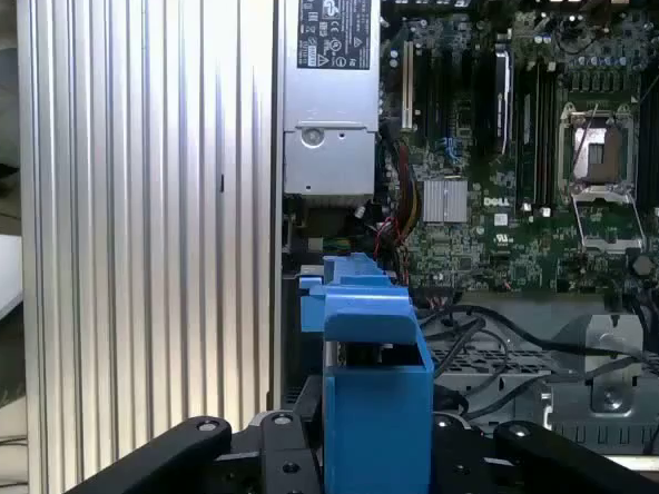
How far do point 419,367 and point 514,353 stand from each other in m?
0.395

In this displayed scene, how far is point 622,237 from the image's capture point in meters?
0.456

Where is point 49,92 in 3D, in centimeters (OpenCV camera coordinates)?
(-29.8, -16.4, 46.1)

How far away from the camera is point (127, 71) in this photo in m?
0.463

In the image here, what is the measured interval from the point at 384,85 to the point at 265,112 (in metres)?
0.127

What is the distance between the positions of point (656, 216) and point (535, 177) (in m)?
0.134

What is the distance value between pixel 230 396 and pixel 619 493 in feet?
1.430

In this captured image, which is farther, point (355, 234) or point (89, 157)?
point (89, 157)

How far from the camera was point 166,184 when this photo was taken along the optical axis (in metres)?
0.465

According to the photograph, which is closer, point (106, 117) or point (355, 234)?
point (355, 234)

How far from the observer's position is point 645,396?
0.379 m

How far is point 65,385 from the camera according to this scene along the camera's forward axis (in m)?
0.463

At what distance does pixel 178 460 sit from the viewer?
3.58 inches

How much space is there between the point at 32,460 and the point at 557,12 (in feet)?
2.366

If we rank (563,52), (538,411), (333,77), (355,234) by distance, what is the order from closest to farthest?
(333,77)
(538,411)
(355,234)
(563,52)

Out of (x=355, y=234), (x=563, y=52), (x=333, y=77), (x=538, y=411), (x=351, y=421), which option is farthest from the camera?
(x=563, y=52)

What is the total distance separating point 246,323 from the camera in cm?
46.9

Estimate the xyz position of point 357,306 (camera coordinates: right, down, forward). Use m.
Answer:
(0.006, 0.013, 0.094)

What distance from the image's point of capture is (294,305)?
351 mm

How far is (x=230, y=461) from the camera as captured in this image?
0.324 ft

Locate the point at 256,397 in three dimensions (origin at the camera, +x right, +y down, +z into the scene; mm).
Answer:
(-79, 162, 468)

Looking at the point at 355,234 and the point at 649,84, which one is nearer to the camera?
the point at 355,234

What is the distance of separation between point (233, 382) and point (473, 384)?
24.7 cm
